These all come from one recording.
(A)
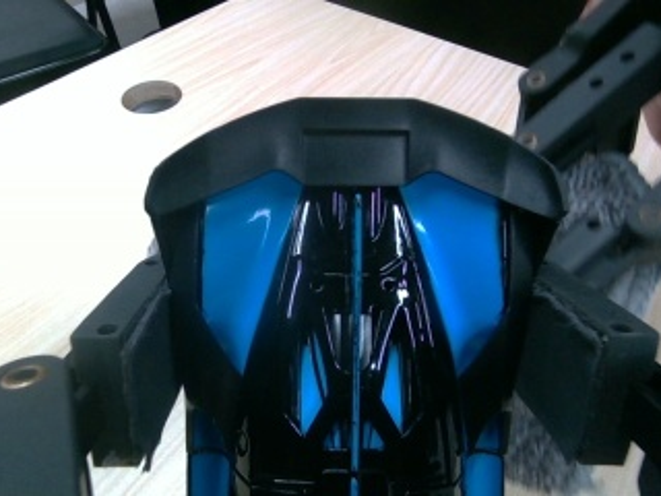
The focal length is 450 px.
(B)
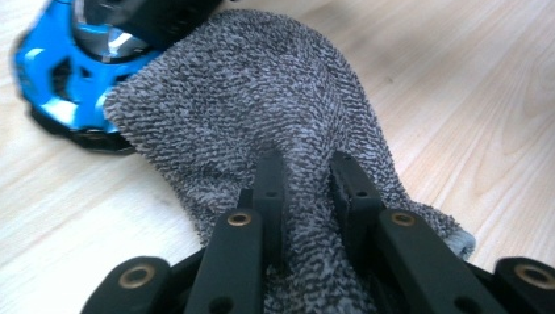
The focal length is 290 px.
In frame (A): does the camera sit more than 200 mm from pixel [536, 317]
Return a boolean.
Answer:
false
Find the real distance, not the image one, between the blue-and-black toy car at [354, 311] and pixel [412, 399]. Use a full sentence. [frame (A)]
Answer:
A straight line from the blue-and-black toy car at [354, 311] to pixel [412, 399] would be 17 mm long.
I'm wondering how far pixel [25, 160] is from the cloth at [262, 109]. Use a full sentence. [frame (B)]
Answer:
The real-world distance between the cloth at [262, 109] and pixel [25, 160] is approximately 109 mm.
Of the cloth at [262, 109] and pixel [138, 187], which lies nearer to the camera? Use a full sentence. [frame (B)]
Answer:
Checking the cloth at [262, 109] against pixel [138, 187], the one with less depth is the cloth at [262, 109].
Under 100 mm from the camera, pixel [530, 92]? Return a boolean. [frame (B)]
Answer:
false
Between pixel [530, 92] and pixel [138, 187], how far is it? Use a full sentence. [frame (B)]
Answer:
The real-world distance between pixel [138, 187] and pixel [530, 92] is approximately 264 mm.
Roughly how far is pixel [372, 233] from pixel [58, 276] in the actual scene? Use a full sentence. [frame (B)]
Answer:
A string stretched from pixel [372, 233] to pixel [58, 276] would measure 116 mm.
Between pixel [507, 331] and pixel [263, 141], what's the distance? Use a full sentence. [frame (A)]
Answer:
Between pixel [507, 331] and pixel [263, 141], the distance is 50 mm.
